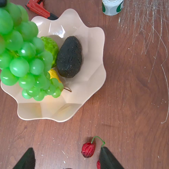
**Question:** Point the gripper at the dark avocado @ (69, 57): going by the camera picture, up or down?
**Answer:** Move the hand up.

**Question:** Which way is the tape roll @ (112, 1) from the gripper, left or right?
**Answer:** Hmm, right.

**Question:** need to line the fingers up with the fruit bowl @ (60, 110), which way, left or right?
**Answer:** Left, I think.

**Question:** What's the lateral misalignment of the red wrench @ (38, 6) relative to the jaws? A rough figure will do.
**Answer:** It's 9 cm left.

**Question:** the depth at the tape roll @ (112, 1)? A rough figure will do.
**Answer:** Around 29 cm.

